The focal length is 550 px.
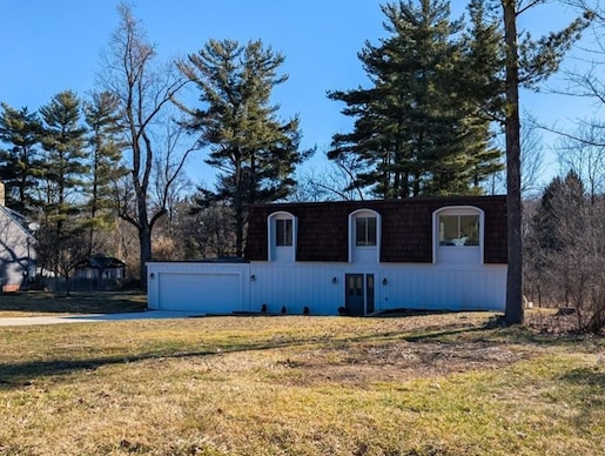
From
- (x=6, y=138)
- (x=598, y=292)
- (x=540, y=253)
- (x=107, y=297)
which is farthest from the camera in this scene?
(x=6, y=138)

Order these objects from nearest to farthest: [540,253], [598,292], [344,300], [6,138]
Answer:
[598,292]
[540,253]
[344,300]
[6,138]

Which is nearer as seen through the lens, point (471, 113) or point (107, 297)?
point (471, 113)

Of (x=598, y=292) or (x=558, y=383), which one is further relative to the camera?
(x=598, y=292)

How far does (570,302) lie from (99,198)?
101 ft

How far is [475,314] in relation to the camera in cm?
1553

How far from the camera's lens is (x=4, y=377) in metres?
6.25

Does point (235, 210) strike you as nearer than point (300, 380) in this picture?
No

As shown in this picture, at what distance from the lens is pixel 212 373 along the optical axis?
20.9 ft

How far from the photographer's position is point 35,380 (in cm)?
611

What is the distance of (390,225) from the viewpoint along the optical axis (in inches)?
840

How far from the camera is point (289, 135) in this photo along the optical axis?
3197 centimetres

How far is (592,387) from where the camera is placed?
5806 mm

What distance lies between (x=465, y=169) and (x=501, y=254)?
7496mm

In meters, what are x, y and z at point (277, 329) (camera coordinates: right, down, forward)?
(-0.54, 2.25, 12.22)

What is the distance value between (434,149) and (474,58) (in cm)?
1355

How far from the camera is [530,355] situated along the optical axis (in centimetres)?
784

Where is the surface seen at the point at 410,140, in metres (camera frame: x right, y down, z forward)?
(5.34, -4.31, 27.30)

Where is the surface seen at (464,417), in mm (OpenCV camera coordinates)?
(1362, 1594, 4559)

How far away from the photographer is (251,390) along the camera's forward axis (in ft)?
17.8

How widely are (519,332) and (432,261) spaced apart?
9865 millimetres

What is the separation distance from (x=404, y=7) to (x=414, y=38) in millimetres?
1985

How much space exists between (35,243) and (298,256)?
20.1 meters
